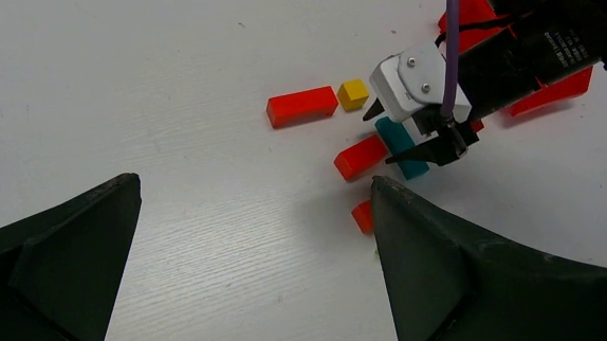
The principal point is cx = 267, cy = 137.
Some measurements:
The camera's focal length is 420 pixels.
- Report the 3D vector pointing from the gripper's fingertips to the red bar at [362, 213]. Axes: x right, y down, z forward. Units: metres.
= (0.098, 0.058, 0.261)
